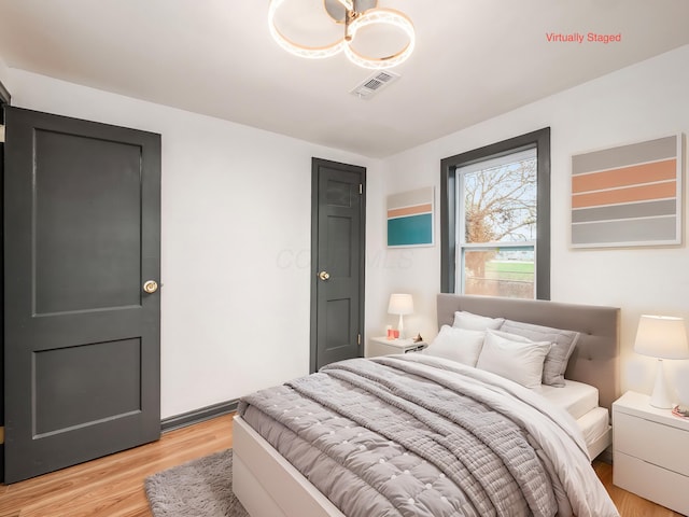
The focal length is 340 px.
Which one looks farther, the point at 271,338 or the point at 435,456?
the point at 271,338

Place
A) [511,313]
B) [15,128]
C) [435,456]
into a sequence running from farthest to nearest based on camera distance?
[511,313]
[15,128]
[435,456]

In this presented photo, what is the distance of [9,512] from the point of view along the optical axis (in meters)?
1.82

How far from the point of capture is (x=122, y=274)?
7.96 ft

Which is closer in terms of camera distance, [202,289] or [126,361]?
[126,361]

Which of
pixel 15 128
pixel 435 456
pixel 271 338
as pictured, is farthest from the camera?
pixel 271 338

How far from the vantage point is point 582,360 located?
2.33 metres

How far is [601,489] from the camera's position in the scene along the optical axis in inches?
58.7

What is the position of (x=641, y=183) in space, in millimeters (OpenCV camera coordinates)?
(1863, -470, 2162)

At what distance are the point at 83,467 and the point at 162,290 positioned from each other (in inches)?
48.3

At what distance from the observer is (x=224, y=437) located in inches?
102

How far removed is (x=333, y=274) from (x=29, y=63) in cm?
279

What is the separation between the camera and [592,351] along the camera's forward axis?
7.48 ft

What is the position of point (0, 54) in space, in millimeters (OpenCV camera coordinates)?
(-2068, -1227, 2070)

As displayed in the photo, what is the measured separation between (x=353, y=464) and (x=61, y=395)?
2084 mm

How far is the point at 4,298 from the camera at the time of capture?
6.75ft

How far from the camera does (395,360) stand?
230 centimetres

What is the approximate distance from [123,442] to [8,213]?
1654 millimetres

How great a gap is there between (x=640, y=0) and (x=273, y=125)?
8.33 ft

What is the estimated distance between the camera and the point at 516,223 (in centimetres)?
296

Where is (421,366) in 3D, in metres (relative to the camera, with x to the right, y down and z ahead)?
(0.48, 0.67, 2.13)

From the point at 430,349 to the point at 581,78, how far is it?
86.1 inches
